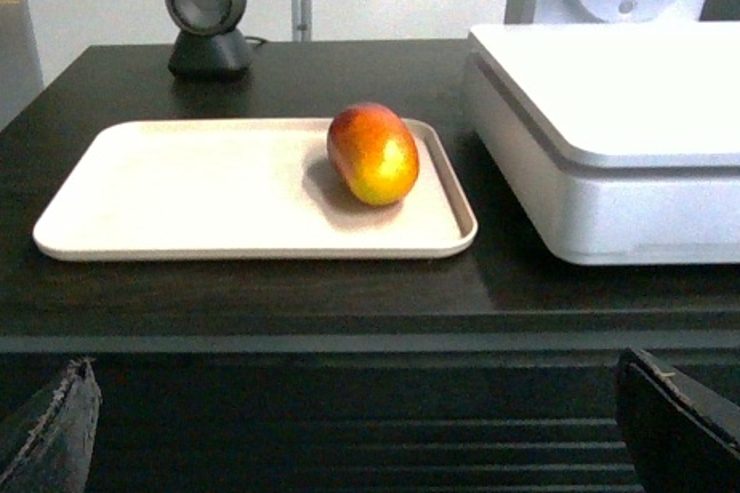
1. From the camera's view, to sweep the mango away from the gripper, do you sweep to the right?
Yes
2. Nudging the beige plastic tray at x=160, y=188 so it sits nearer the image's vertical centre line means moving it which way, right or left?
Right
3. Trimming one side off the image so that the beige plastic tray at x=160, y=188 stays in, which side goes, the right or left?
Right
